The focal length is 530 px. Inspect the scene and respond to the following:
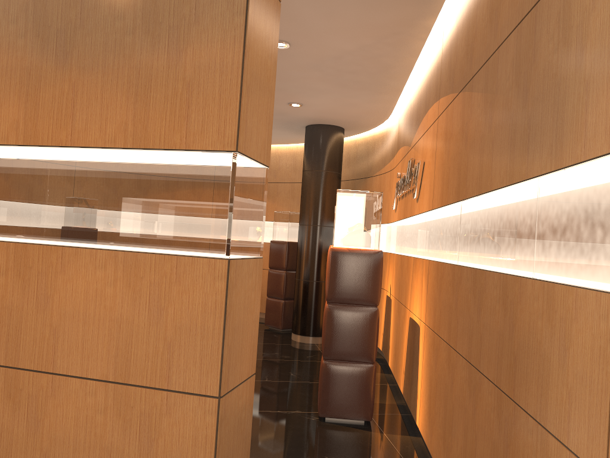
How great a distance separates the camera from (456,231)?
340 centimetres

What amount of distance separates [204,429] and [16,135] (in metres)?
1.43

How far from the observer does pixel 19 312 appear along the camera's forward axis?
7.13ft

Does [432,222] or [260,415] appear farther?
[260,415]

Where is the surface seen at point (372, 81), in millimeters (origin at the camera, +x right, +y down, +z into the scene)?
(729, -1603, 5744)

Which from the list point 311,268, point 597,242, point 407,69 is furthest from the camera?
point 311,268

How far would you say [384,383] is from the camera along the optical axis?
591cm

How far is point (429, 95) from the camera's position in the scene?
15.7 ft

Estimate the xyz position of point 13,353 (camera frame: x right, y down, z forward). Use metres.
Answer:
(-1.20, 0.51, 2.18)

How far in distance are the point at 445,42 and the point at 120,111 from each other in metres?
2.93

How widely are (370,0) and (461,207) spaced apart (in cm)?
170

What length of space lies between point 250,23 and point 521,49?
1.23m

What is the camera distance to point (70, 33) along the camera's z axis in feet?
7.11

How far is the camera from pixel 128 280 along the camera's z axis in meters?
2.07

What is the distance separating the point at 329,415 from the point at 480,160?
265 centimetres

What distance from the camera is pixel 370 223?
15.0 ft

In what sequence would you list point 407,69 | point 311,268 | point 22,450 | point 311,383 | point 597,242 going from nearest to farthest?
point 597,242
point 22,450
point 407,69
point 311,383
point 311,268

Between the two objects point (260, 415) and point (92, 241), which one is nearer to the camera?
point (92, 241)

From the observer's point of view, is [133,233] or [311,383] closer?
[133,233]

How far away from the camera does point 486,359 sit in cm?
258

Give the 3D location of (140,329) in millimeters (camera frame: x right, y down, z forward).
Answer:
(-635, 388, 2045)

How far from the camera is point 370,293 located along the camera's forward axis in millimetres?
4523

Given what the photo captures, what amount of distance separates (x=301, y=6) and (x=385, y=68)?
5.00 feet
